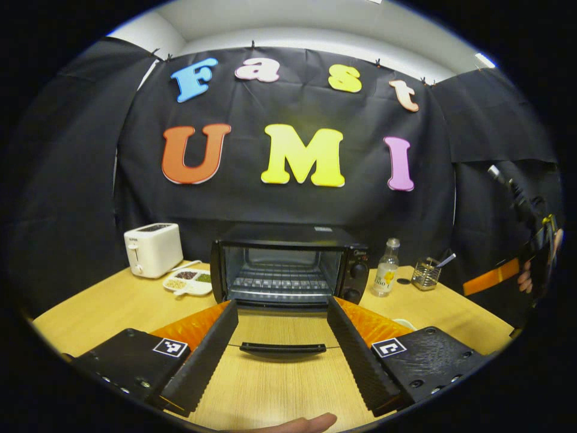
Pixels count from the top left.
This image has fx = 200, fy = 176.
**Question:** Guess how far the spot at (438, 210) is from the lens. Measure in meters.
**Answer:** 0.733 m

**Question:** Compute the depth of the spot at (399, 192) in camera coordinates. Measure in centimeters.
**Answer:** 73.8 cm

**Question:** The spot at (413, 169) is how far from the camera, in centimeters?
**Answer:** 72.7 cm

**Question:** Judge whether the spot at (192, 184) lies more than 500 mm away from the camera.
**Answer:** Yes

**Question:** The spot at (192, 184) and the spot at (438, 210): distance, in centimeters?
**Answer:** 112.3 cm

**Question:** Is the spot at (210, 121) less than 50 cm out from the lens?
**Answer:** No

